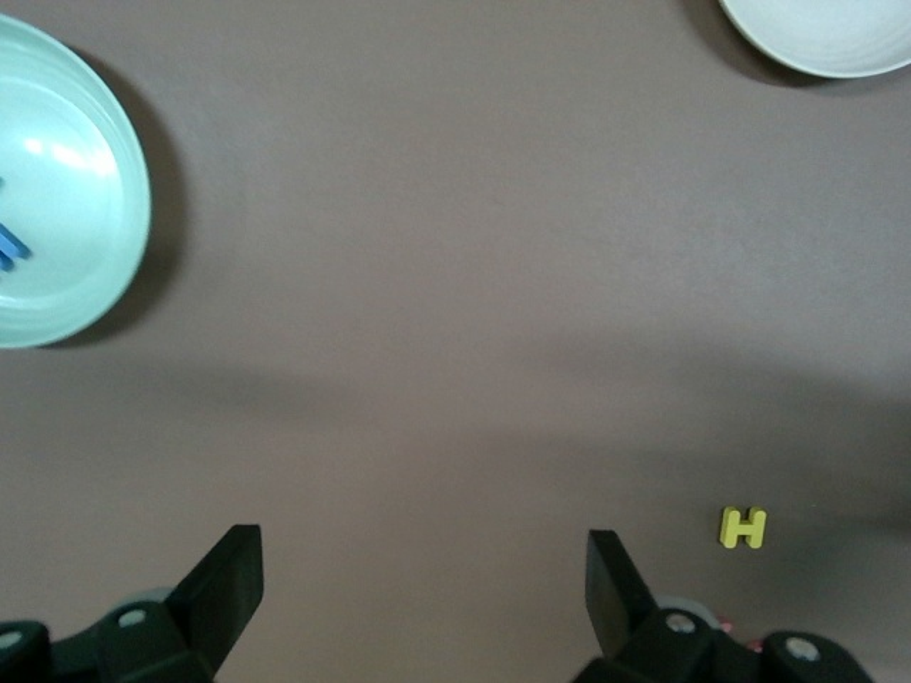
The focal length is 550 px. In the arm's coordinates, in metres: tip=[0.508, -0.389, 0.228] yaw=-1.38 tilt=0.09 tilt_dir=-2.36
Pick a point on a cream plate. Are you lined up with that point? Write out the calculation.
Cream plate: at (824, 36)
Spot straight below the gripper: (429, 382)
Offset right in the picture ≈ 0.263 m
Offset up in the picture ≈ 0.225 m
Picture right, in the arm's axes = (cos(yaw), sin(yaw)) = (cos(-1.38), sin(-1.38)) = (0.190, -0.982)
Picture up, in the arm's axes = (-sin(yaw), cos(yaw)) = (0.982, 0.190)
Move = offset right × picture right + offset up × picture up = 0.263 × (0.190, -0.982) + 0.225 × (0.982, 0.190) = (0.271, -0.216) m
Goal = tip + move = (0.508, -0.389) + (0.271, -0.216) = (0.779, -0.605) m
Length of the move = √(0.271² + (-0.216)²) = 0.347 m
Lined up (within 0.02 m)? 0.347 ≥ 0.02, so no
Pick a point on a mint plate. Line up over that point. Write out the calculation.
Mint plate: at (86, 185)
Spot straight below the gripper: (429, 382)
Offset right in the picture ≈ -0.216 m
Offset up in the picture ≈ 0.140 m
Picture right, in the arm's axes = (cos(yaw), sin(yaw)) = (cos(-1.38), sin(-1.38)) = (0.190, -0.982)
Picture up, in the arm's axes = (-sin(yaw), cos(yaw)) = (0.982, 0.190)
Move = offset right × picture right + offset up × picture up = -0.216 × (0.190, -0.982) + 0.140 × (0.982, 0.190) = (0.096, 0.239) m
Goal = tip + move = (0.508, -0.389) + (0.096, 0.239) = (0.604, -0.150) m
Length of the move = √(0.096² + 0.239²) = 0.258 m
Already lined up (within 0.02 m)? 0.258 ≥ 0.02, so no
